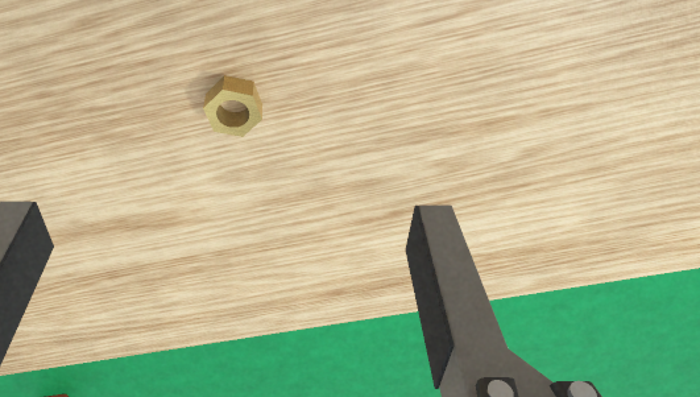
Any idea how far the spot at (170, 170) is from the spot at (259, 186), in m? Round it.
0.05
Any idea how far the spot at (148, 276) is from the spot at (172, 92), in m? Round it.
0.15
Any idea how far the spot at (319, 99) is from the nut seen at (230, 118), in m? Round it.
0.05
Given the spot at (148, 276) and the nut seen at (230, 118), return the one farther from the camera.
spot at (148, 276)
